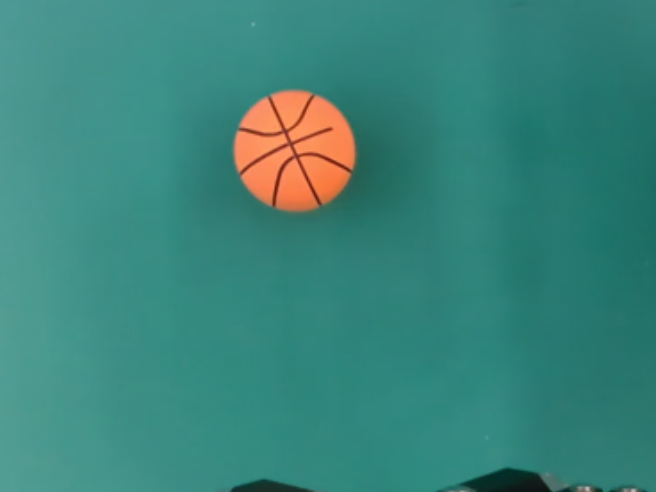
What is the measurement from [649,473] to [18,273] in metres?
0.363

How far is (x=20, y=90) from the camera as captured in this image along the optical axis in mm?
455

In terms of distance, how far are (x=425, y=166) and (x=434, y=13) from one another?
84 mm

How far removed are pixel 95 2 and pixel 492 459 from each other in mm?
331

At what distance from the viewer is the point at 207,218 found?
449 mm

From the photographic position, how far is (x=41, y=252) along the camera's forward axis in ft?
1.485

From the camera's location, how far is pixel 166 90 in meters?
0.451

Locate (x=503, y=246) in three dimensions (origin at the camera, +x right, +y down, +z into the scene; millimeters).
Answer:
(97, 0, 440)

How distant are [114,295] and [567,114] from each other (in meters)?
0.267

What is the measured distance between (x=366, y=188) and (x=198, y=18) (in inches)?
5.08

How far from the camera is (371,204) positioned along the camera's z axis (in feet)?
1.458

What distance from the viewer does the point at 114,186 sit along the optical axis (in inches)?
17.78

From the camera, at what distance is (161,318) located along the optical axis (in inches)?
17.67

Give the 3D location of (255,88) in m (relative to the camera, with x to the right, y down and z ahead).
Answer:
(-0.039, -0.086, 0.449)

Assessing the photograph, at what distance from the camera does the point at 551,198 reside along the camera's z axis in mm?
439

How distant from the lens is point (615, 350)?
1.428 feet

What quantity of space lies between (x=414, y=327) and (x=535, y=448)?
0.096 m

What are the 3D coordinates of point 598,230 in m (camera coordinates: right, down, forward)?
(0.150, -0.009, 0.437)
